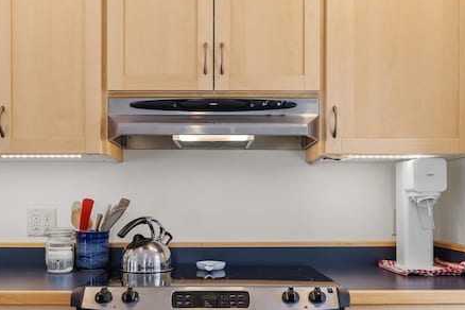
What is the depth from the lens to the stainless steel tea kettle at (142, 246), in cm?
178.8
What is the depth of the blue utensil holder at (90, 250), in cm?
198.7
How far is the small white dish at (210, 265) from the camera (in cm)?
193.8
